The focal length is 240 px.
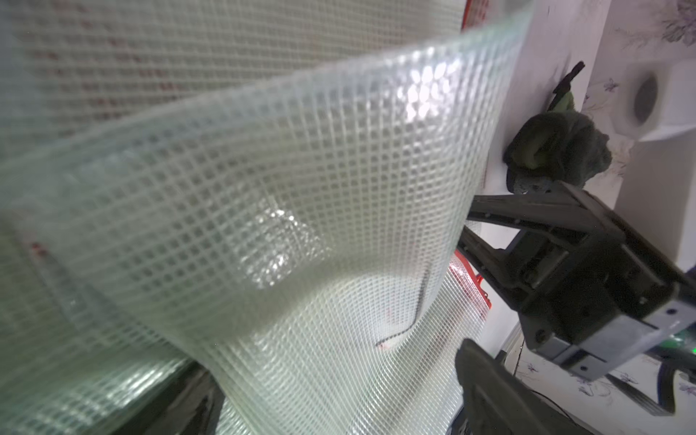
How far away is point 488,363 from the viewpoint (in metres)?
0.078

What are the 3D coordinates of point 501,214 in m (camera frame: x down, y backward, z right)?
(0.000, -0.152, 0.098)

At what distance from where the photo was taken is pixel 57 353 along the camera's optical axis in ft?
0.222

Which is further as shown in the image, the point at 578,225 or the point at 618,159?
the point at 618,159

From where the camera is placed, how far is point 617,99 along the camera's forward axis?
0.478 meters

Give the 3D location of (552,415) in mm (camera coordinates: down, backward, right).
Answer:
(47, -60, 52)

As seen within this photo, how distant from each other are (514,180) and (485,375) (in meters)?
0.234

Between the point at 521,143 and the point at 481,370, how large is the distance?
22.7 centimetres

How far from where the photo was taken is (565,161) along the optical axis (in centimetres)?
22.9

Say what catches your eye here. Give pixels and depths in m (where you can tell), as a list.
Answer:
- dark green cloth (557, 150): 0.226 m
- mesh (410, 320)

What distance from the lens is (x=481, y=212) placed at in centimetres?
16.2

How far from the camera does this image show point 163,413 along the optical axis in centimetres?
6.3

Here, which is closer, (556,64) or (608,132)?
(556,64)

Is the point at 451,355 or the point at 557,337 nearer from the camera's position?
the point at 557,337

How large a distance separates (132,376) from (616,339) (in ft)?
0.666

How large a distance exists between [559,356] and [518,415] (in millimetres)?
100

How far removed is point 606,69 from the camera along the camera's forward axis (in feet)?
1.576

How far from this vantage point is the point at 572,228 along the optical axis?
0.426ft
